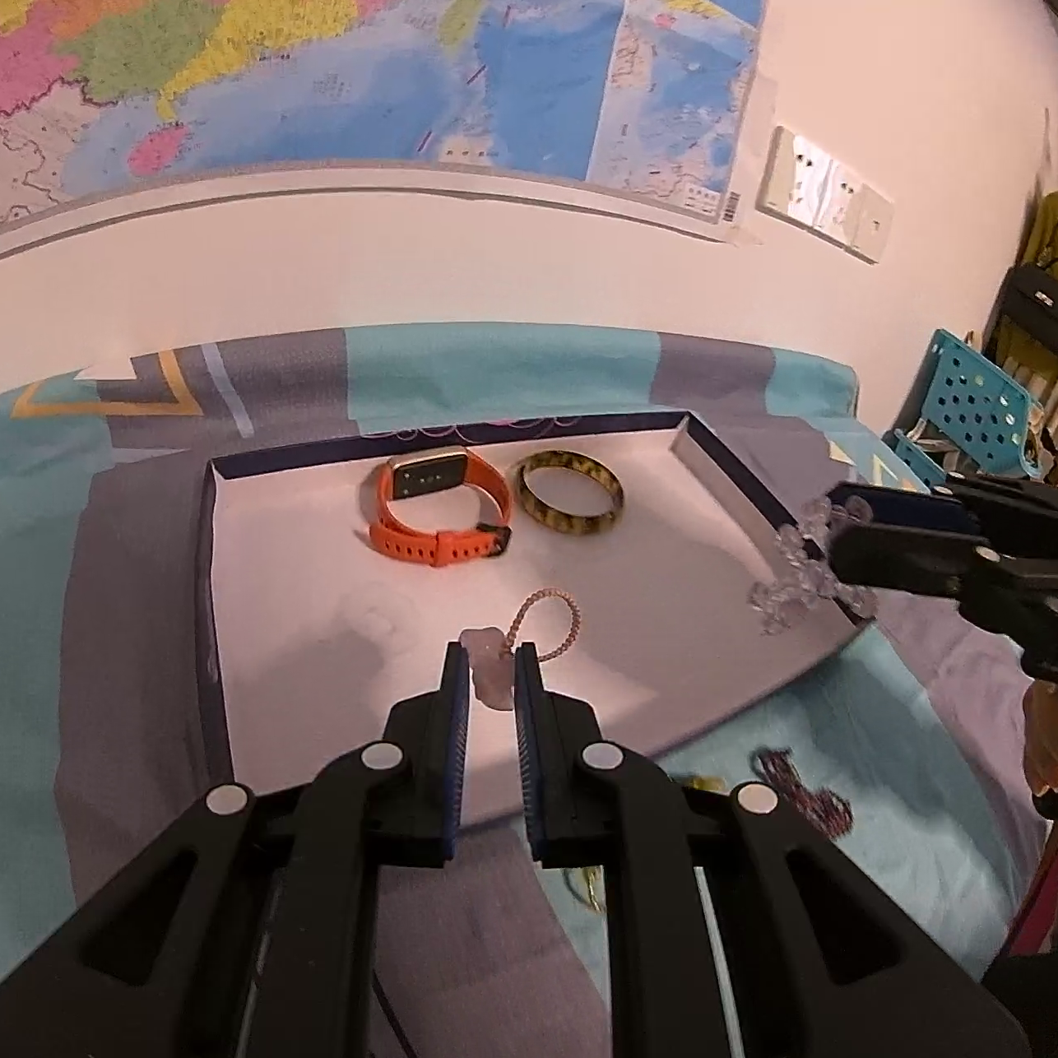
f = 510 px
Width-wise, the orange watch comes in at 6.8 cm.
